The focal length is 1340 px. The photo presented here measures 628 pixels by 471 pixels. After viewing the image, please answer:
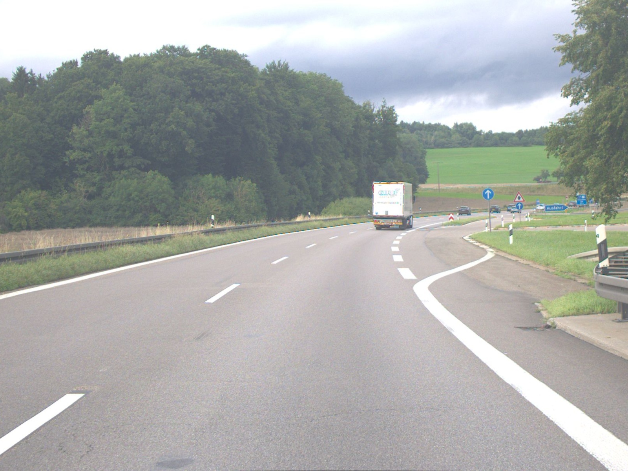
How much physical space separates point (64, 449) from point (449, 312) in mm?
12786

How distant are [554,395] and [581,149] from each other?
64393 millimetres

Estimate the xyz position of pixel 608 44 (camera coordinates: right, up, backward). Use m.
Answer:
(15.83, 10.19, -71.94)

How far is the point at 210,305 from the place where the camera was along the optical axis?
21.7 metres

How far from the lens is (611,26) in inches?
2769

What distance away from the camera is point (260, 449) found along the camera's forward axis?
344 inches

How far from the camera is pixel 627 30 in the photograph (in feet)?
230

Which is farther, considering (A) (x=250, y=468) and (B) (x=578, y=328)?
(B) (x=578, y=328)

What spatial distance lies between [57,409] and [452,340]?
7.23 metres

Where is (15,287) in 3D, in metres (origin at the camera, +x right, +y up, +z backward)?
(-5.80, -0.99, -26.17)

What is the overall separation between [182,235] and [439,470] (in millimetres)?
42114

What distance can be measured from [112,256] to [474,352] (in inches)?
874

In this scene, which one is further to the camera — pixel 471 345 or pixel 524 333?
pixel 524 333

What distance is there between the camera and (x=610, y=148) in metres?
71.0

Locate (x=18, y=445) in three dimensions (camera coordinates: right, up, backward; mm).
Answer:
(-1909, -1349, -8719)

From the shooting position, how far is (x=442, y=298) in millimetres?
24038

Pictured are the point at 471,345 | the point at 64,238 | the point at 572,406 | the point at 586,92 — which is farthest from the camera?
the point at 586,92

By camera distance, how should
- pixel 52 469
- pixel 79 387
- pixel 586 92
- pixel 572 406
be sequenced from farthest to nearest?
pixel 586 92
pixel 79 387
pixel 572 406
pixel 52 469

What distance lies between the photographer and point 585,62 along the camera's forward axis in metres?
74.7

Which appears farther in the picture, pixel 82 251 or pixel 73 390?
pixel 82 251

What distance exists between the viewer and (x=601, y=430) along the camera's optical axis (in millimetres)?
9483

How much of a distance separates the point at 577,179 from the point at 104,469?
229 feet

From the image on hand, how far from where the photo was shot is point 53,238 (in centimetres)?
3257
